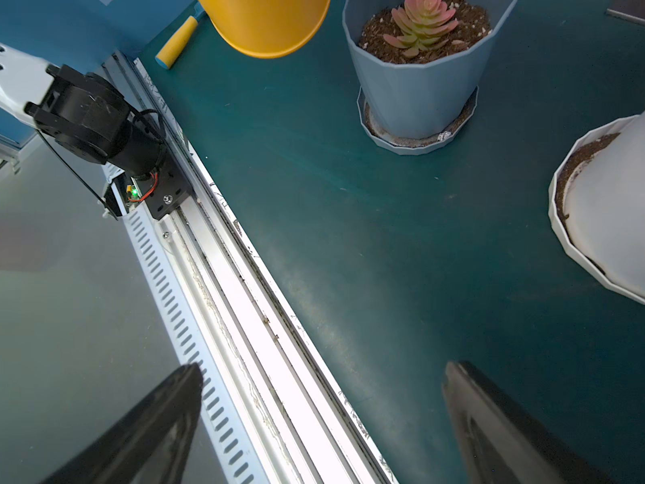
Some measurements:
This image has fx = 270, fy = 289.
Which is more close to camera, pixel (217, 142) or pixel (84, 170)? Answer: Measured from the camera, the closer of pixel (217, 142) and pixel (84, 170) is pixel (217, 142).
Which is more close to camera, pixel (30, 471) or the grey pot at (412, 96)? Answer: Measured from the camera, the closer of pixel (30, 471) and the grey pot at (412, 96) is the grey pot at (412, 96).
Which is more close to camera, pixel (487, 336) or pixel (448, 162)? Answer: Measured from the camera, the closer of pixel (487, 336) and pixel (448, 162) is pixel (487, 336).
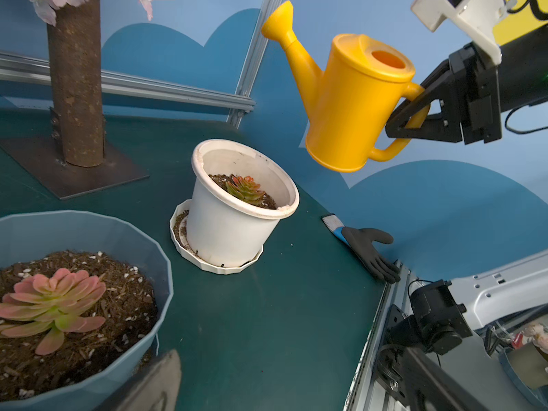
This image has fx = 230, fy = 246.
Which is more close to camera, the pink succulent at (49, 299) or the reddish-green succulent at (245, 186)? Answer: Measured from the camera, the closer of the pink succulent at (49, 299) and the reddish-green succulent at (245, 186) is the pink succulent.
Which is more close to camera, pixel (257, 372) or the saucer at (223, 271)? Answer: Measured from the camera, the closer of pixel (257, 372) and the saucer at (223, 271) is pixel (257, 372).
